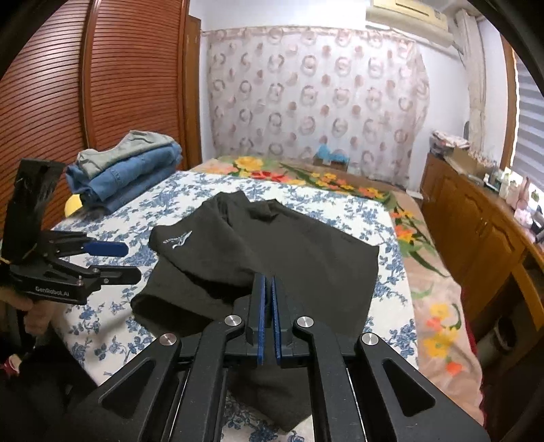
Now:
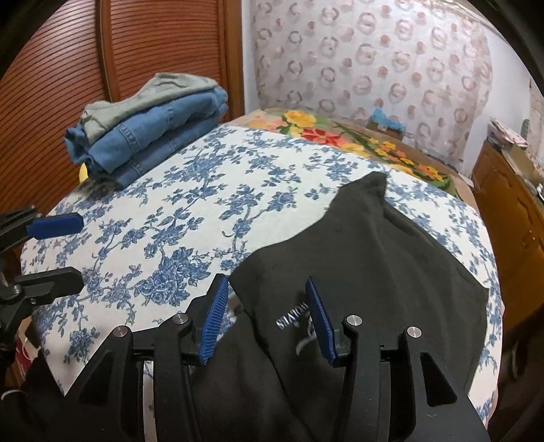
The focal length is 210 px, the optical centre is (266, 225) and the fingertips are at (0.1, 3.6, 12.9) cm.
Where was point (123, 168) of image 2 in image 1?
[111, 198]
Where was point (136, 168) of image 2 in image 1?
[120, 199]
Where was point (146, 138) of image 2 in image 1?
[127, 178]
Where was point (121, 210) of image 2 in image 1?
[111, 225]
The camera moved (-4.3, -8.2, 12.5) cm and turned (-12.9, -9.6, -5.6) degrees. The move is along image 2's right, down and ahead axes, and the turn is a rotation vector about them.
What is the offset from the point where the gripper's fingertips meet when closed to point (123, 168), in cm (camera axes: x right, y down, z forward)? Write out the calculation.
Same point in image 1: (111, 198)
Lens distortion: too large to triangulate
Estimated depth ≈ 24.5 cm
Right of the camera ≈ -20.7 cm
Down from the camera ≈ -8.3 cm
From the fingertips = (right, down, depth) − fingertips = (-20.7, -8.3, 24.5) − (0.1, 3.6, 12.9) = (-20.8, -11.9, 11.6) cm
Between the fingers? no
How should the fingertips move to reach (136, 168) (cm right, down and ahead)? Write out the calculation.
Same point in image 1: (120, 199)
Lens distortion: too large to triangulate
Estimated depth ≈ 26.1 cm
Right of the camera ≈ -19.3 cm
Down from the camera ≈ -8.5 cm
From the fingertips = (right, down, depth) − fingertips = (-19.3, -8.5, 26.1) − (0.1, 3.6, 12.9) = (-19.4, -12.1, 13.2) cm
Between the fingers? no
